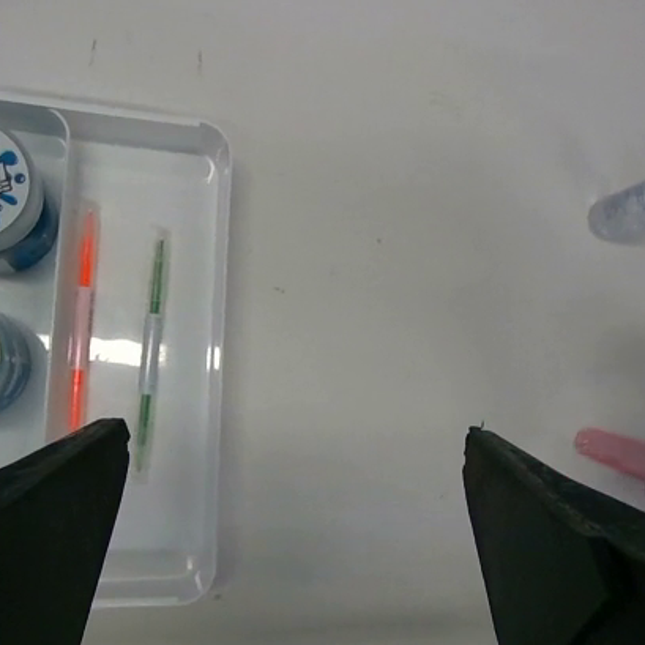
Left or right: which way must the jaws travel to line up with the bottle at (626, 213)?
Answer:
Hmm, right.
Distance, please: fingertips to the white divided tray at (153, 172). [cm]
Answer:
Looks like 28.0 cm.
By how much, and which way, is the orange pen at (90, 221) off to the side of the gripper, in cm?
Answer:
12.9 cm to the left to line up with the orange pen at (90, 221).
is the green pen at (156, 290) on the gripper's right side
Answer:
no
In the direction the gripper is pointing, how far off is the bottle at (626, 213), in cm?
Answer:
About 27.8 cm along the axis.
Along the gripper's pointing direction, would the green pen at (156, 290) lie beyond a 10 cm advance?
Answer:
yes
